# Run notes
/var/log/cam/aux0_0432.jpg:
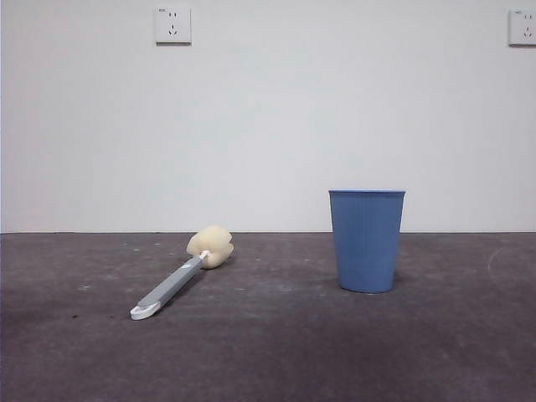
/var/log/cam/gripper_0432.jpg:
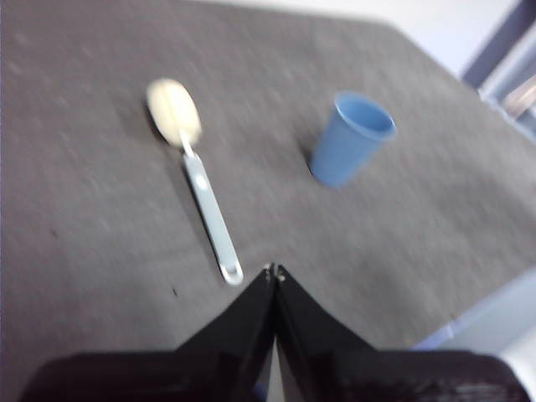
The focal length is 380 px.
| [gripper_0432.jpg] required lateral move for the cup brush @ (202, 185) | left |
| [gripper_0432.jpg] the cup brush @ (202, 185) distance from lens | 0.416 m |
